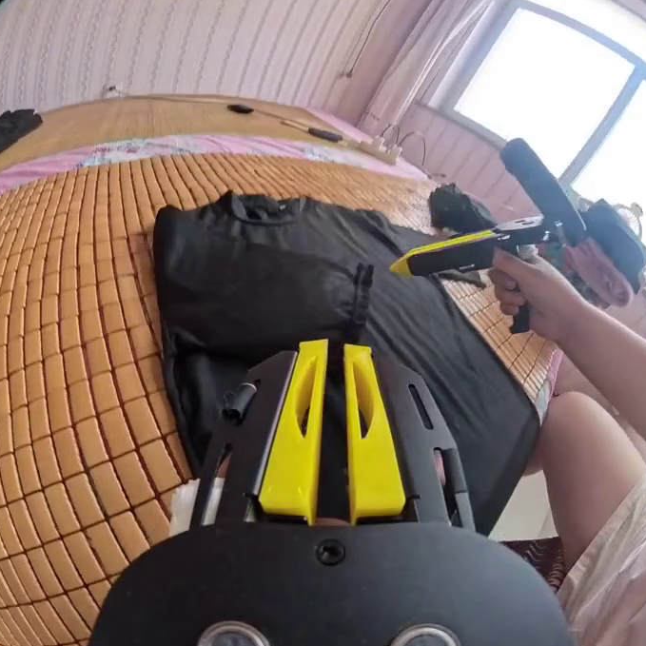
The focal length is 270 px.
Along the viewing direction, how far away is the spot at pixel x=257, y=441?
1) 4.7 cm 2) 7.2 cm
2

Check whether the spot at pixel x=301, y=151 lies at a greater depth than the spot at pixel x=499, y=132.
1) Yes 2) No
2

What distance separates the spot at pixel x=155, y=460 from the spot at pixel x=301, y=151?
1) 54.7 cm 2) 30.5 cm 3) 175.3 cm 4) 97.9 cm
4

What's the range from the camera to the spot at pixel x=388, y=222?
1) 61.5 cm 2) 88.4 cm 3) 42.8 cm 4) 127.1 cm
1

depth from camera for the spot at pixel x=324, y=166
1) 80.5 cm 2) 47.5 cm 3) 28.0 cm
1

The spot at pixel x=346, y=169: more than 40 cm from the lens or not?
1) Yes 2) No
1

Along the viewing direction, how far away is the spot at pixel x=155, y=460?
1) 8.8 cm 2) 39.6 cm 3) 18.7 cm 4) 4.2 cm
3

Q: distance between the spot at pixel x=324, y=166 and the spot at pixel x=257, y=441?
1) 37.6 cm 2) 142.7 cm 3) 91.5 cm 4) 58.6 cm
3

